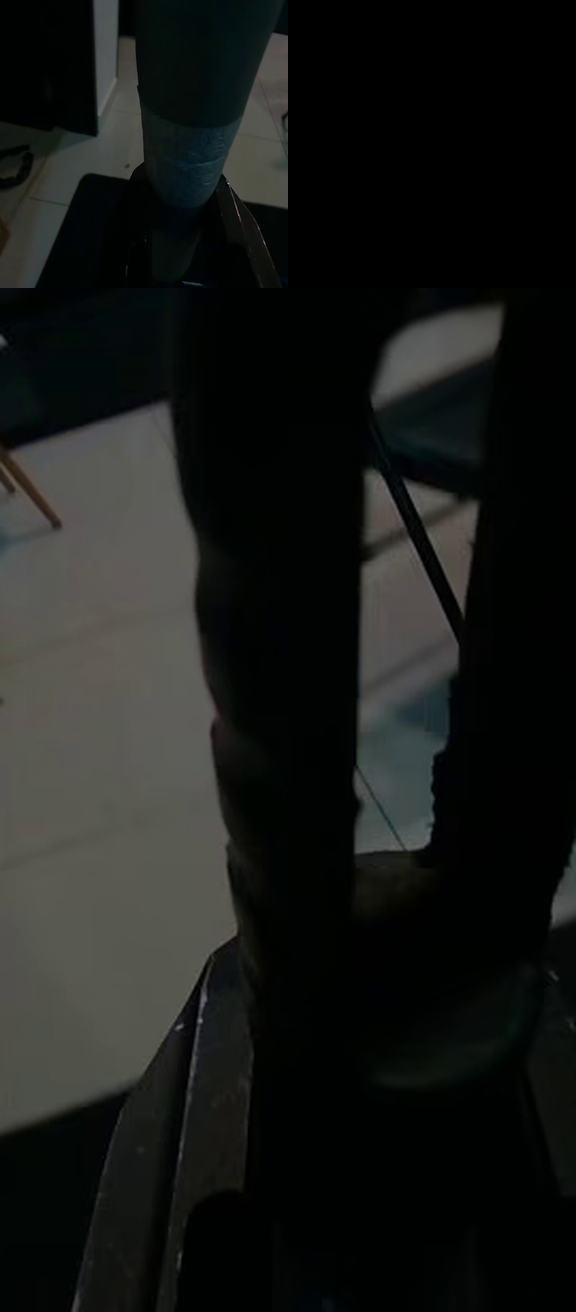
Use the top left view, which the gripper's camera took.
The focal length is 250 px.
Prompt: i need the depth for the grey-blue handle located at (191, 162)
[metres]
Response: 0.056 m.

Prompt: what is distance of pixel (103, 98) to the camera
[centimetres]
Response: 102.0 cm.

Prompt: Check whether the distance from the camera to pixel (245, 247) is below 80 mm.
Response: Yep.

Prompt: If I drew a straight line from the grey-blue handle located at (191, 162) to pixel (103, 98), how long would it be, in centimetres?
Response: 99.9 cm.

